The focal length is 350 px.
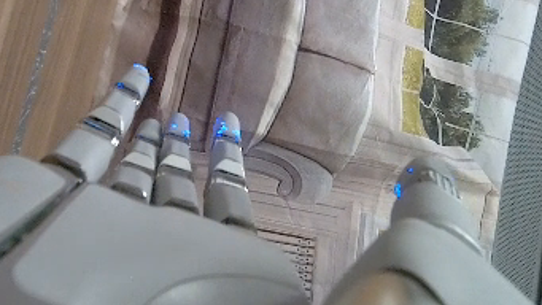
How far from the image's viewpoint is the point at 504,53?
31.26 inches

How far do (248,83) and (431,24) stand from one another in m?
0.445

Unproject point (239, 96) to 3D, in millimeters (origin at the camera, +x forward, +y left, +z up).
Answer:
(556, 54, 84)

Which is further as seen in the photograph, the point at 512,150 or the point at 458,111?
the point at 512,150

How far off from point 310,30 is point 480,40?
0.413m

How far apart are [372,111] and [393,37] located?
143mm

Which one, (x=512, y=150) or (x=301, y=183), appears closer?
(x=301, y=183)

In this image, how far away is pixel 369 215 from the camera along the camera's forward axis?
714 millimetres

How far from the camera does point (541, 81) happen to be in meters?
1.557

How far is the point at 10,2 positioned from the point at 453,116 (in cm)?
79.4

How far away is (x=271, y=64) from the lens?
566mm

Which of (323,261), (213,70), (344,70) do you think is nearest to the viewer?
(213,70)

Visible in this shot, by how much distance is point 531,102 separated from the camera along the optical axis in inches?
62.00

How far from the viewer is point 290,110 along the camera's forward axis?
584 mm

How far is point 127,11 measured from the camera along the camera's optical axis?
55.0 centimetres

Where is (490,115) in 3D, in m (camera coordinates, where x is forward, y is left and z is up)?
(0.797, -0.436, 0.075)

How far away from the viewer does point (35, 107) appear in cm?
30.3

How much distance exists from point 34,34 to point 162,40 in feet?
0.976

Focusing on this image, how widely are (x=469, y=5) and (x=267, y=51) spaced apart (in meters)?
0.484

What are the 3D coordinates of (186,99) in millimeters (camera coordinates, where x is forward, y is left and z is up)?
(541, 136, 79)

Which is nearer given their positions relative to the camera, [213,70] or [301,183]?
[213,70]

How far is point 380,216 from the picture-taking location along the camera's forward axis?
28.39 inches

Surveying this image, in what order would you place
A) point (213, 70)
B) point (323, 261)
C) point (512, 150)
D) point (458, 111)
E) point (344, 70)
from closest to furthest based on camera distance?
point (213, 70) → point (344, 70) → point (323, 261) → point (458, 111) → point (512, 150)
